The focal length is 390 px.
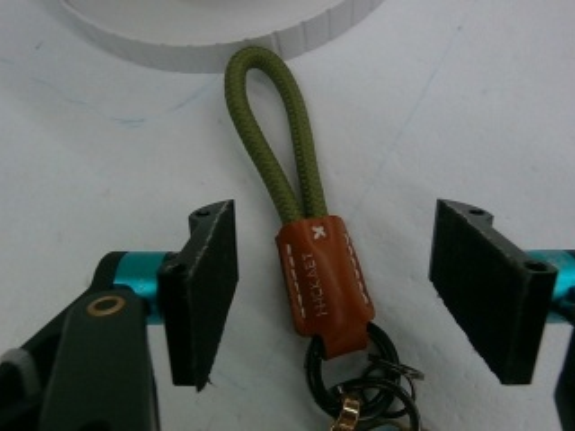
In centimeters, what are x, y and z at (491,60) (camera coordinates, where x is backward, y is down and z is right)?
(-13.8, -5.6, 7.3)

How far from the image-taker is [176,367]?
0.072m

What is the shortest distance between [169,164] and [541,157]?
12.6 centimetres

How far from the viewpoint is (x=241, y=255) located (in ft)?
0.426

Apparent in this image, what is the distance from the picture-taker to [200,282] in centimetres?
7.5

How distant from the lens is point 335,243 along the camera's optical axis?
0.114m

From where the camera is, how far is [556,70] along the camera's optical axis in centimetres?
13.4

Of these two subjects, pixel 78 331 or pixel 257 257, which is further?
pixel 257 257

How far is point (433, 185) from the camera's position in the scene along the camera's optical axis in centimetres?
12.8

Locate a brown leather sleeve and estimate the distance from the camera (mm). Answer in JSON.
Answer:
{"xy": [324, 273], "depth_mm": 110}

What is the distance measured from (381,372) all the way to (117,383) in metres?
0.081

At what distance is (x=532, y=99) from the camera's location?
13.2cm

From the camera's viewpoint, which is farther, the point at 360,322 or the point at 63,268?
the point at 63,268

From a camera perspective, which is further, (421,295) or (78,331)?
(421,295)

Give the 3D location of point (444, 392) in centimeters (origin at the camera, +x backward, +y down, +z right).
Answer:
(-10.9, 5.0, 4.4)

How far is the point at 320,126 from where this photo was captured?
13.8 cm

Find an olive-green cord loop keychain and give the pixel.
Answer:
(274, 135)

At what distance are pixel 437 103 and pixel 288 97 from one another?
0.052 meters
